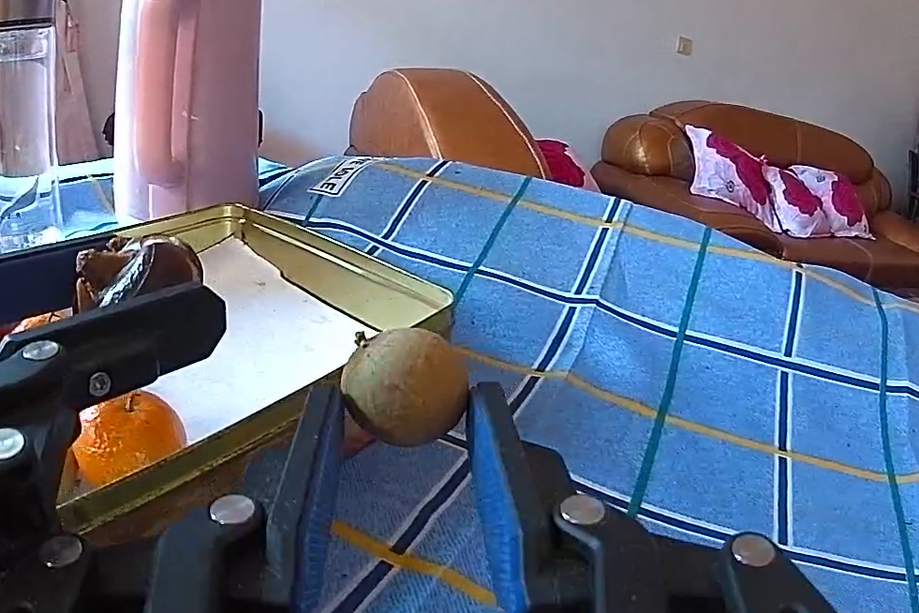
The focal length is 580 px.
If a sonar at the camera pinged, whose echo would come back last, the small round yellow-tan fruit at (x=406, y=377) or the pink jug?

the pink jug

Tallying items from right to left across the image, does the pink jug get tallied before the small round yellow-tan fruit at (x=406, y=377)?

no

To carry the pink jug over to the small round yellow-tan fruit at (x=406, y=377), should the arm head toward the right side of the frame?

yes

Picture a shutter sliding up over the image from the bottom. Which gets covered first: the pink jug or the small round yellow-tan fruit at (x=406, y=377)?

the small round yellow-tan fruit

